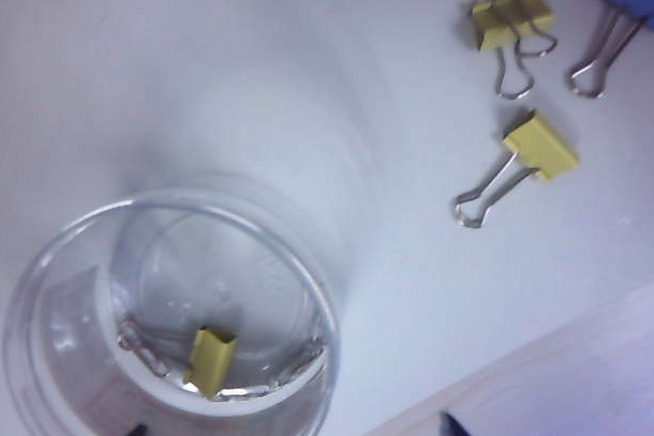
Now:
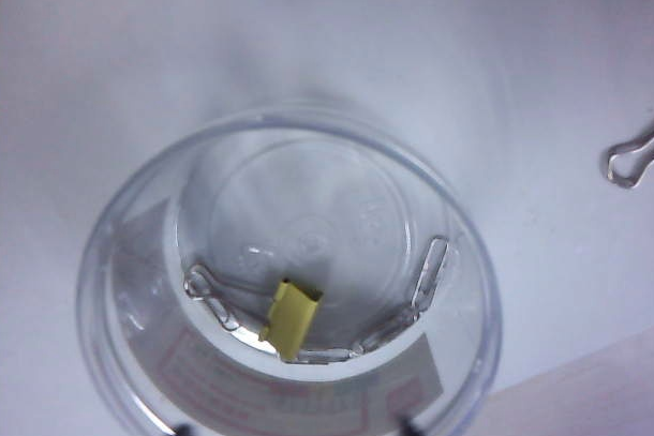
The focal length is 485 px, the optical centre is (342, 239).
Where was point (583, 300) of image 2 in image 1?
[459, 324]
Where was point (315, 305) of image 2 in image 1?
[227, 347]
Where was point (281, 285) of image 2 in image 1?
[198, 332]
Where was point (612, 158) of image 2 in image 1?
[458, 205]
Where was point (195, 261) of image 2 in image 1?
[126, 318]
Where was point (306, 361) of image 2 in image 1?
[228, 398]
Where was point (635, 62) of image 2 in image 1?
[463, 130]
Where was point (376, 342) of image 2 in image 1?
[289, 376]
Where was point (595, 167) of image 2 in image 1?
[446, 211]
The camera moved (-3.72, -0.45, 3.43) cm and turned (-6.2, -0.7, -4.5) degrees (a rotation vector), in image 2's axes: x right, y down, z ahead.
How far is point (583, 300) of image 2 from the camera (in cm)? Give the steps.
Match in image 1: (459, 324)
Lens distortion: small
Without the rotation = (459, 324) rotated by (6.2, 0.7, 4.5) degrees = (459, 280)
Disparity in x = 459 - 583 = -124 px
Pixels from centre = 459 - 342 = 117 px
Depth = (focal length * move right - pixels from centre * move ahead) / disparity = (485 * (-3.72) - 117 * 3.43) / (-124) = (-1804.2 - 401.31) / (-124) = -2205.51 / (-124) = 17.8 cm
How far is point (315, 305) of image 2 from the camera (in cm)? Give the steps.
Match in image 1: (227, 347)
Lens distortion: small
Without the rotation = (227, 347) rotated by (6.2, 0.7, 4.5) degrees = (229, 284)
Disparity in x = 229 - 315 = -86 px
Pixels from centre = 229 - 342 = -113 px
Depth = (focal length * move right - pixels from centre * move ahead) / disparity = (485 * (-3.72) - (-113) * 3.43) / (-86) = (-1804.2 - (-387.59)) / (-86) = -1416.61 / (-86) = 16.5 cm
